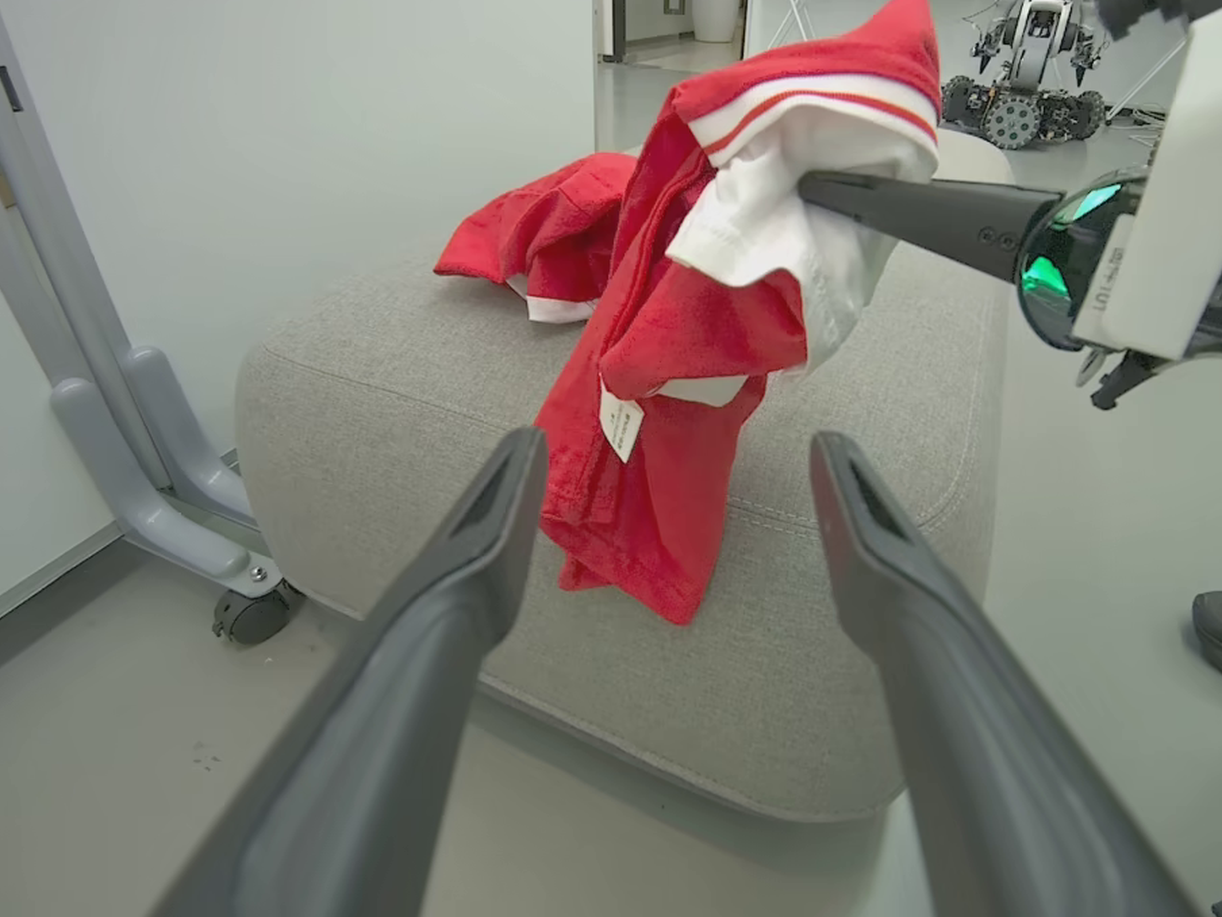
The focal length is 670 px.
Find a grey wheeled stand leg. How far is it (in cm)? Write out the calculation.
Pixel: (252, 614)
Edges: (52, 393), (276, 631)
Span in pixels = √((276 - 52)² + (631 - 393)²) = 327 px
Physical span ≈ 30.2 cm
Depth = focal length · physical span / span in pixels = 670 · 30.2 / 327 = 61.9 cm
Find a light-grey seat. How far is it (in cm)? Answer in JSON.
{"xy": [395, 378], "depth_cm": 44.1}
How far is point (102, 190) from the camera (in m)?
0.589
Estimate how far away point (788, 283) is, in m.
0.222
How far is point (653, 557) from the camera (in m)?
0.335
